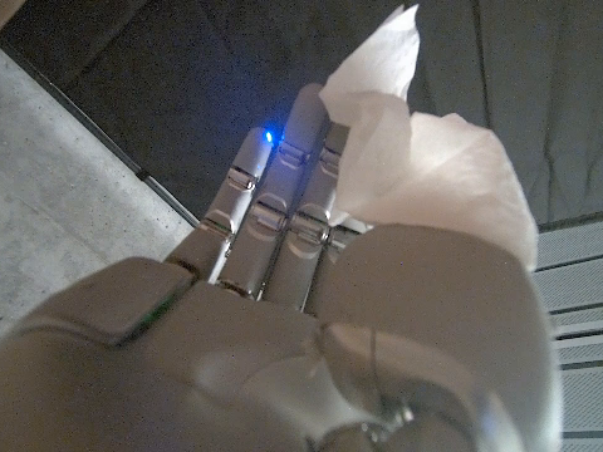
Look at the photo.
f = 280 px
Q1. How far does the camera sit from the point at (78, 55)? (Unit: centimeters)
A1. about 55.8 cm

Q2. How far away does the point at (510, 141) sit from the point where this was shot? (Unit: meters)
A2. about 0.557 m

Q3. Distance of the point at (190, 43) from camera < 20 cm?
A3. no

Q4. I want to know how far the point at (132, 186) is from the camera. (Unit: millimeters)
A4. about 765 mm

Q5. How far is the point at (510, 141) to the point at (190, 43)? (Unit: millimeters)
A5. about 634 mm

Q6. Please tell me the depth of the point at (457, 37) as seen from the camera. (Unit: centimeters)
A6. about 45.9 cm

